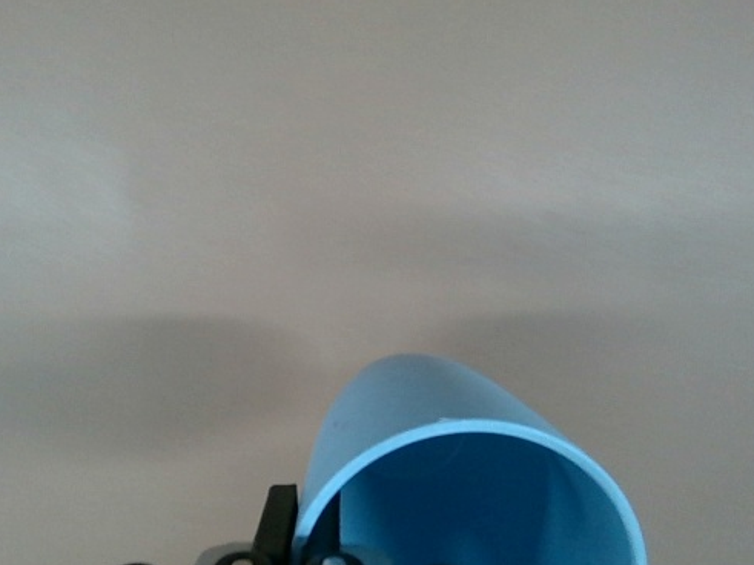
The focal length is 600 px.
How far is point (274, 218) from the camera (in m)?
0.307
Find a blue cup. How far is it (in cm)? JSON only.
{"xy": [489, 515], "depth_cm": 20.9}
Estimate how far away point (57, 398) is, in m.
0.311
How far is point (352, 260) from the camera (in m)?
0.315
